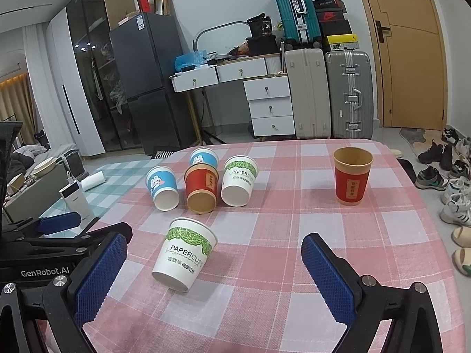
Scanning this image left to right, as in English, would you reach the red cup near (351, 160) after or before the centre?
After.
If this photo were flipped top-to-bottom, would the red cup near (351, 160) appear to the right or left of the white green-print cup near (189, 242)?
Right.
